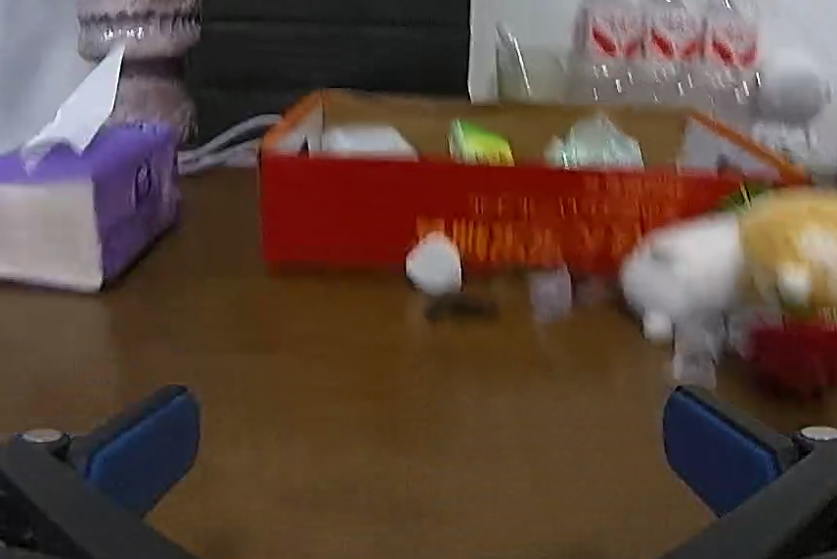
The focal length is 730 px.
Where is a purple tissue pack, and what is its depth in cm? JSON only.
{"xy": [74, 220], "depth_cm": 35.7}
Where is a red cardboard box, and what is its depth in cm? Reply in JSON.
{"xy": [330, 211], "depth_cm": 40.0}
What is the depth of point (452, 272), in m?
0.398
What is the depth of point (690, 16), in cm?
69.0
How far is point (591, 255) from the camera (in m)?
0.407
